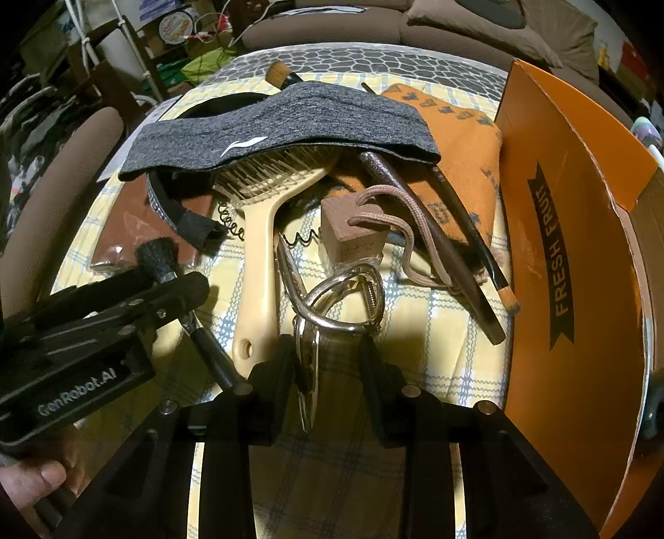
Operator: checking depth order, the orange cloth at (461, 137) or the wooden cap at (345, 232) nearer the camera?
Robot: The wooden cap
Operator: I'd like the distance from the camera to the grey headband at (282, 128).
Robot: About 12.1 centimetres
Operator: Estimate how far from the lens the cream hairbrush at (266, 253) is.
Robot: About 13.1 centimetres
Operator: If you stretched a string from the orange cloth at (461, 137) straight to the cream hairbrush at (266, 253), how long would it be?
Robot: About 14.8 centimetres
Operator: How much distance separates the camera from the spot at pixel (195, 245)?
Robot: About 14.3 centimetres
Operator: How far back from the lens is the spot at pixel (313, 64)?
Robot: About 28.8 centimetres
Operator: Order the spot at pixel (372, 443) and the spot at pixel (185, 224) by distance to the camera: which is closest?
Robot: The spot at pixel (372, 443)
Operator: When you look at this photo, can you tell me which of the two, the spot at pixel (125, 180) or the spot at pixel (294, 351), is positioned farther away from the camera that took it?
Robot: The spot at pixel (125, 180)
